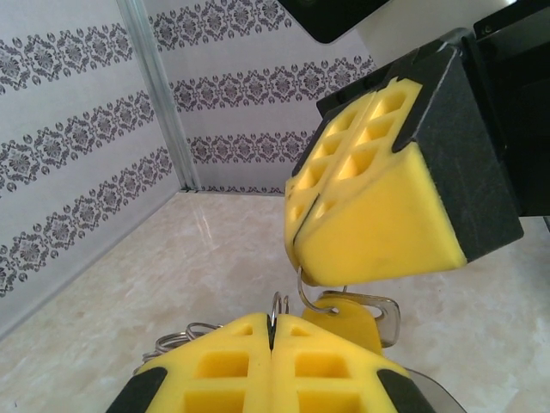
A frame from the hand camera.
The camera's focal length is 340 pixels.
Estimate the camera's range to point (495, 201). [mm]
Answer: I'd estimate 92 mm.
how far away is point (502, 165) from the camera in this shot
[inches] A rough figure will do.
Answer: I'd say 4 in.
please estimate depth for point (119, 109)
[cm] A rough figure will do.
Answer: Point (119, 109) sits about 70 cm away.
